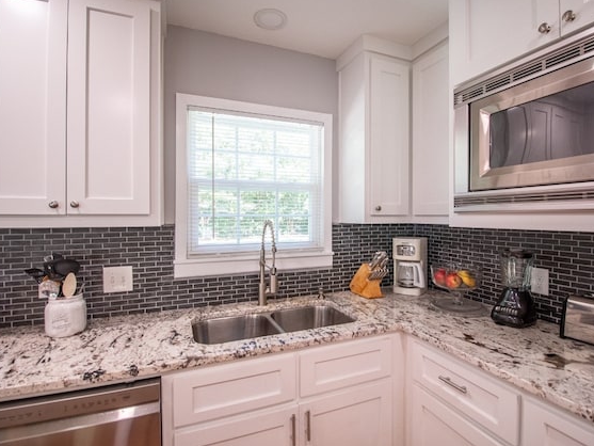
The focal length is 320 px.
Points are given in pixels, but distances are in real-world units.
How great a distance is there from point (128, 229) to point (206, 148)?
1.96 ft

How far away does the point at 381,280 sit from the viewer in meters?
1.98

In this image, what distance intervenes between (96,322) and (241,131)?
4.07 feet

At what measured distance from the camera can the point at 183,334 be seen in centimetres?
141

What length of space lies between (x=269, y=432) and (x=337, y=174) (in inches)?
58.7

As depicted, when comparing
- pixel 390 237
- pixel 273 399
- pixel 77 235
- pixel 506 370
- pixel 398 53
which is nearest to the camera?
pixel 506 370

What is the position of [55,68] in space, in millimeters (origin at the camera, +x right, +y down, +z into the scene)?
(-936, -601, 1284)

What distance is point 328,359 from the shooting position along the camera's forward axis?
137cm

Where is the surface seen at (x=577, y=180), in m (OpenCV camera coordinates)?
(0.89, -0.13, 0.97)

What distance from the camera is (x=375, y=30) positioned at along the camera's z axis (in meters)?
1.81

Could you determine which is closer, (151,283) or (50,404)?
(50,404)

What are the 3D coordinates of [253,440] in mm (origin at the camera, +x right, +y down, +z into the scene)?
(-167, 842, 1250)

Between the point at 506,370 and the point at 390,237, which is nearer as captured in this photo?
the point at 506,370

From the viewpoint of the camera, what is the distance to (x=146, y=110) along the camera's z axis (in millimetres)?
1396

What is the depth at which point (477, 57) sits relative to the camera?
1325 mm

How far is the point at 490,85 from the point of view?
1.27 meters

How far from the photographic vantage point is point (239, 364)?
1238 millimetres

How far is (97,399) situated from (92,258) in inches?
30.0

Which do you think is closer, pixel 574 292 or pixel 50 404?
pixel 50 404

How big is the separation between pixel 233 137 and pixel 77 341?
4.09ft

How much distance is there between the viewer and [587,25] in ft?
3.09

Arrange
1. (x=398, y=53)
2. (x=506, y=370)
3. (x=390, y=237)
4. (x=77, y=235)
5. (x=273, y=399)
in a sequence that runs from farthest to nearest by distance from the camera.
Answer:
(x=390, y=237)
(x=398, y=53)
(x=77, y=235)
(x=273, y=399)
(x=506, y=370)

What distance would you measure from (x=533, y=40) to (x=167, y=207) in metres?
1.77
